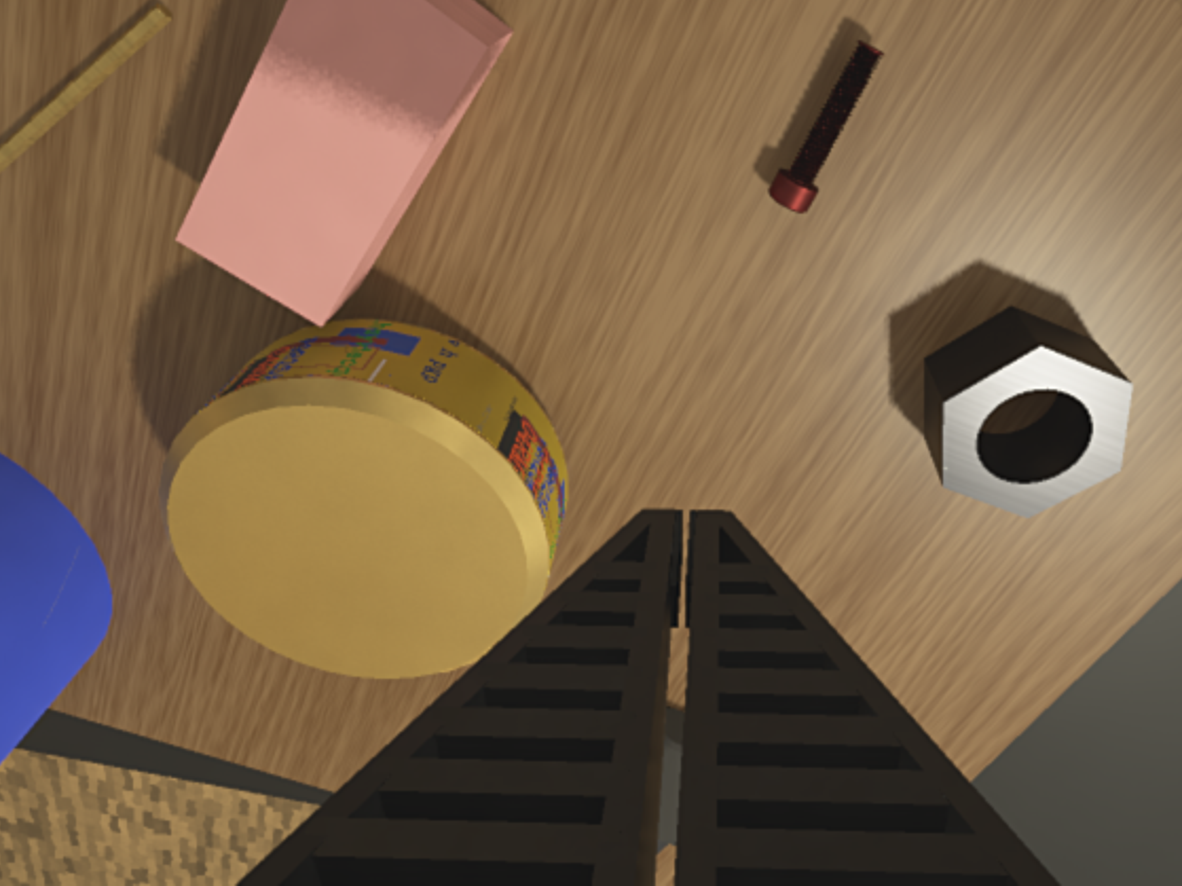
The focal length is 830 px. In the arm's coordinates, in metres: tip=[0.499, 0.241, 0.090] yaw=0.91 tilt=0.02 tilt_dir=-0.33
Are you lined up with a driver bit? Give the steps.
Driver bit: pixel (75, 91)
Going straight down, the gripper lands at: (699, 278)
Offset right in the picture ≈ -0.124 m
Offset up in the picture ≈ 0.040 m
Picture right, in the arm's axes = (cos(yaw), sin(yaw)) = (cos(0.91), sin(0.91)) = (0.614, 0.790)
Picture up, in the arm's axes = (-sin(yaw), cos(yaw)) = (-0.790, 0.614)
Move = offset right * picture right + offset up * picture up = -0.124 * (0.614, 0.790) + 0.040 * (-0.790, 0.614) = (-0.108, -0.073) m
Target = tip + move = (0.499, 0.241) + (-0.108, -0.073) = (0.391, 0.168) m
Length of the move = sqrt((-0.108)^2 + (-0.073)^2) = 0.130 m
Lined up (within 0.02 m)? 0.130 >= 0.02, so no
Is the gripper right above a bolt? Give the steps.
Bolt: pixel (825, 134)
Going straight down, the gripper lands at: (699, 278)
Offset right in the picture ≈ 0.025 m
Offset up in the picture ≈ 0.033 m
Picture right, in the arm's axes = (cos(yaw), sin(yaw)) = (cos(0.91), sin(0.91)) = (0.614, 0.790)
Picture up, in the arm's axes = (-sin(yaw), cos(yaw)) = (-0.790, 0.614)
Move = offset right * picture right + offset up * picture up = 0.025 * (0.614, 0.790) + 0.033 * (-0.790, 0.614) = (-0.011, 0.040) m
Target = tip + move = (0.499, 0.241) + (-0.011, 0.040) = (0.488, 0.281) m
Length of the move = sqrt((-0.011)^2 + 0.040^2) = 0.041 m
Lined up (within 0.02 m)? 0.041 >= 0.02, so no
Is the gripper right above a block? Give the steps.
Block: pixel (341, 119)
Going straight down, the gripper lands at: (699, 278)
Offset right in the picture ≈ -0.063 m
Offset up in the picture ≈ 0.039 m
Picture right, in the arm's axes = (cos(yaw), sin(yaw)) = (cos(0.91), sin(0.91)) = (0.614, 0.790)
Picture up, in the arm's axes = (-sin(yaw), cos(yaw)) = (-0.790, 0.614)
Move = offset right * picture right + offset up * picture up = -0.063 * (0.614, 0.790) + 0.039 * (-0.790, 0.614) = (-0.069, -0.026) m
Target = tip + move = (0.499, 0.241) + (-0.069, -0.026) = (0.430, 0.215) m
Length of the move = sqrt((-0.069)^2 + (-0.026)^2) = 0.074 m
Lined up (within 0.02 m)? 0.074 >= 0.02, so no
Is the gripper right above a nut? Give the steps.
Nut: pixel (1041, 447)
Going straight down, the gripper lands at: (699, 278)
Offset right in the picture ≈ 0.080 m
Offset up in the picture ≈ -0.038 m
Picture right, in the arm's axes = (cos(yaw), sin(yaw)) = (cos(0.91), sin(0.91)) = (0.614, 0.790)
Picture up, in the arm's axes = (-sin(yaw), cos(yaw)) = (-0.790, 0.614)
Move = offset right * picture right + offset up * picture up = 0.080 * (0.614, 0.790) + (-0.038) * (-0.790, 0.614) = (0.079, 0.040) m
Target = tip + move = (0.499, 0.241) + (0.079, 0.040) = (0.578, 0.281) m
Length of the move = sqrt(0.079^2 + 0.040^2) = 0.089 m
Lined up (within 0.02 m)? 0.089 >= 0.02, so no
